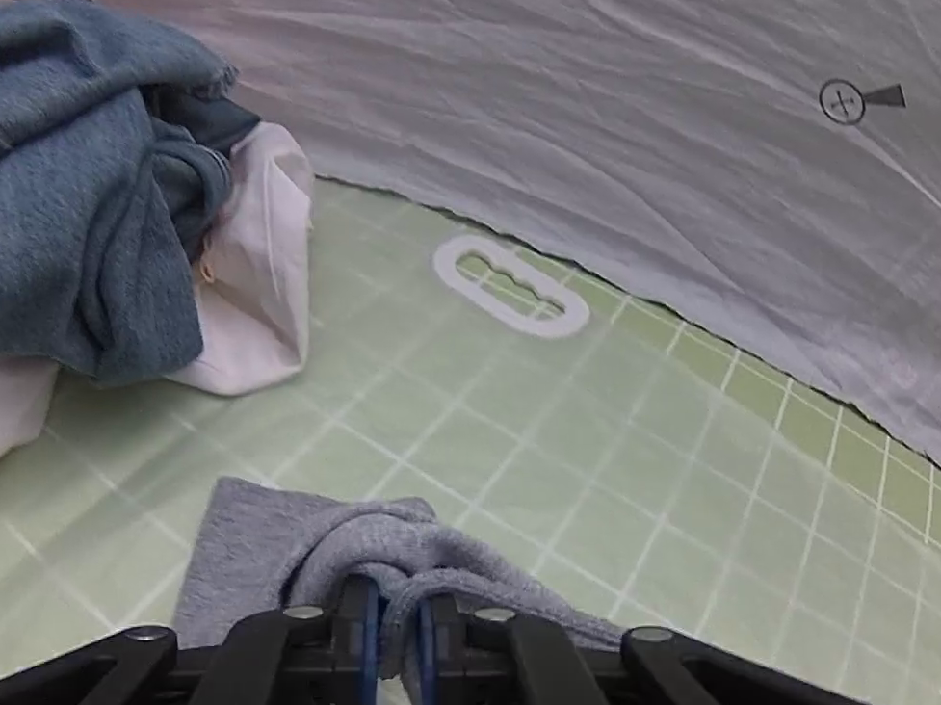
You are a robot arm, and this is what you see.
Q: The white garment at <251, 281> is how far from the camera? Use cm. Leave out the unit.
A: 34.2
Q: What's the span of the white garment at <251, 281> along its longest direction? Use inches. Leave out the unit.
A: 5.2
